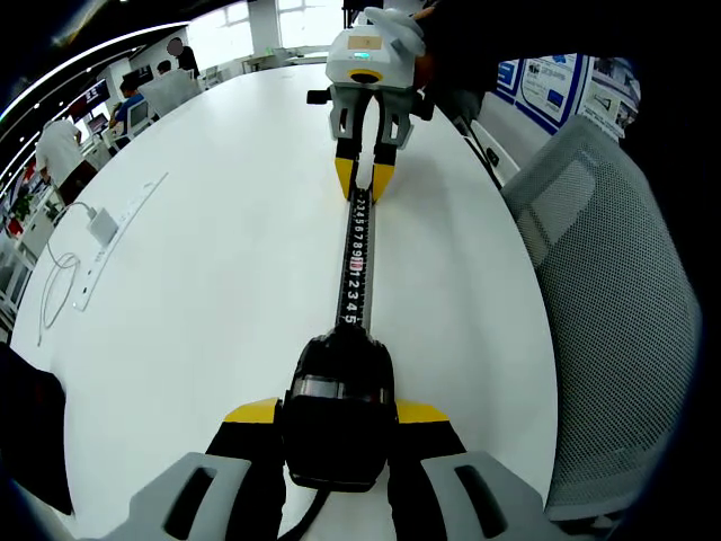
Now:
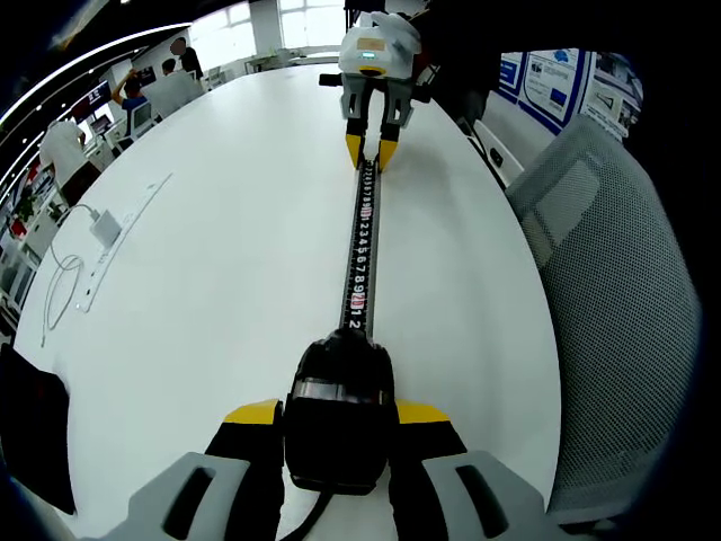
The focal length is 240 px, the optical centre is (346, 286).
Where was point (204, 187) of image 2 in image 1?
[201, 188]
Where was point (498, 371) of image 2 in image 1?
[494, 370]
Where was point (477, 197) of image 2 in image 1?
[472, 197]
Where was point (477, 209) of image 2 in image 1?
[472, 209]
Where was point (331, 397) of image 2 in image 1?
[332, 395]
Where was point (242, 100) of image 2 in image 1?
[239, 101]
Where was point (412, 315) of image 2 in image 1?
[408, 315]
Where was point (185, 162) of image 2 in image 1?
[181, 163]
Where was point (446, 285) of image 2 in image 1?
[442, 285]
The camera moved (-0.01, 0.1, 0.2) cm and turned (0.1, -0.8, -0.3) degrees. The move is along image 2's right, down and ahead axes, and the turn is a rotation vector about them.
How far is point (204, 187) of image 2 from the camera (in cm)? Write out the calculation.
Same point in image 1: (201, 188)
Lens distortion: too large to triangulate
Depth by eye ≈ 29.3 cm
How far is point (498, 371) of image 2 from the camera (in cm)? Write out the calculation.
Same point in image 1: (494, 370)
Lens distortion: too large to triangulate
Depth by eye ≈ 16.1 cm
